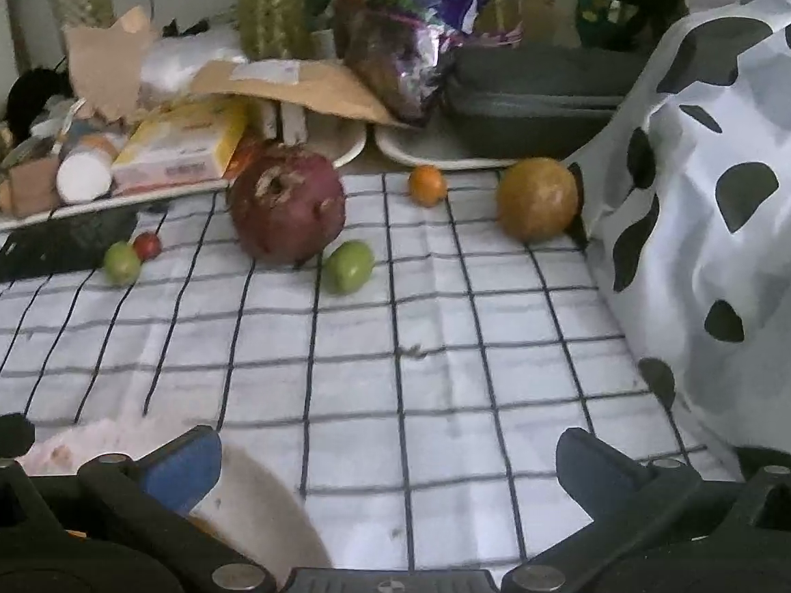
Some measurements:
The pomegranate at (288, 197) — how wide is it in reality in cm? Reply in plain English.
About 7.2 centimeters.
Estimate depth: the small orange fruit at (539, 197). In cm, please. Reply in plain English.
Roughly 30.9 centimeters from the viewpoint.
